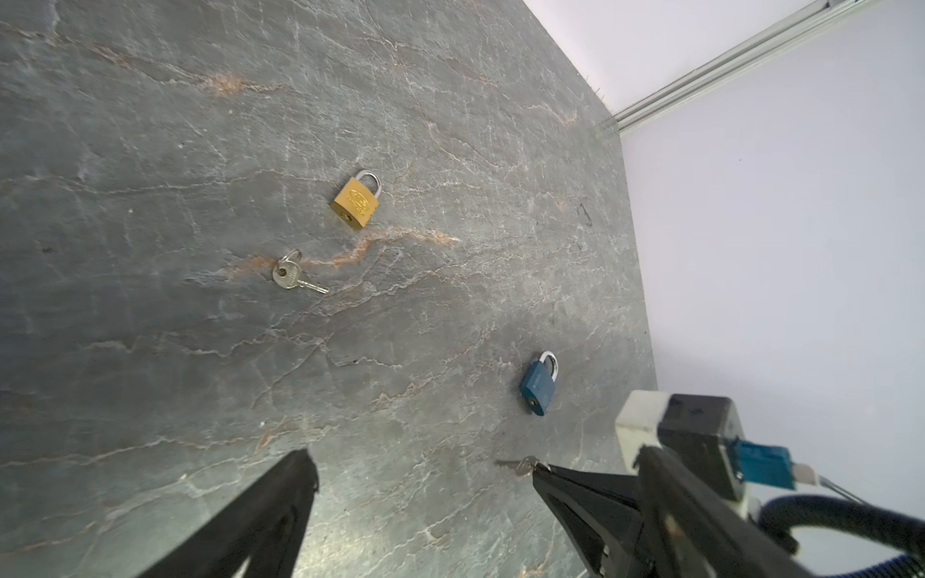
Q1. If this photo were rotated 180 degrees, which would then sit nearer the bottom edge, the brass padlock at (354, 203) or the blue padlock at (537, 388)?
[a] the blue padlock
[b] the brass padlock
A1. [b]

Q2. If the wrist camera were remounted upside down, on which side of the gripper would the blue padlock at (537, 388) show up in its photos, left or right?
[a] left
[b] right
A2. [a]

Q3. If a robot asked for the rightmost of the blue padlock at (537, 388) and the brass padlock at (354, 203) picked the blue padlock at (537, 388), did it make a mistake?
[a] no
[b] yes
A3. [a]

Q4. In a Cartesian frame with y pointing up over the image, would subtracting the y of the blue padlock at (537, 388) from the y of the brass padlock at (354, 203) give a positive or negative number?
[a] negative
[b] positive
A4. [b]

